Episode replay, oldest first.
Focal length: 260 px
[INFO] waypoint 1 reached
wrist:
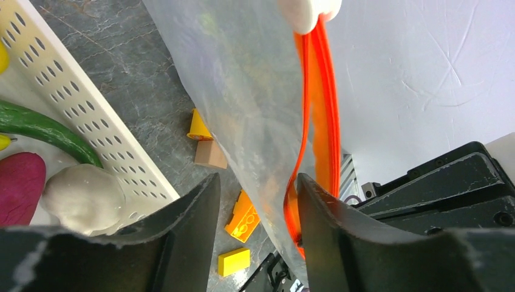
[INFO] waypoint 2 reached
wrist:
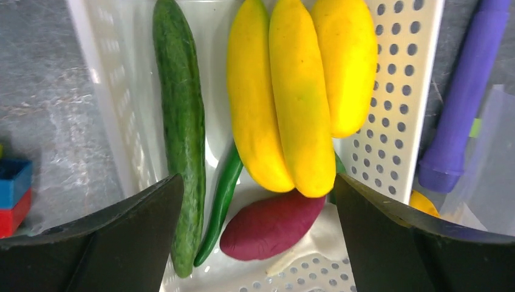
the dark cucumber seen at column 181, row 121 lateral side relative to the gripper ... left
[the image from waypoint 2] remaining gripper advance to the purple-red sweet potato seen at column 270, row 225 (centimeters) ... 1.0
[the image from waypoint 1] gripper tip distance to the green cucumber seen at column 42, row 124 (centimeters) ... 17.3
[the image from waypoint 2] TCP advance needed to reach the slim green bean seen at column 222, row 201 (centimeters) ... 2.9
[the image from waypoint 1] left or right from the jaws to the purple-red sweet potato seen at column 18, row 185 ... left
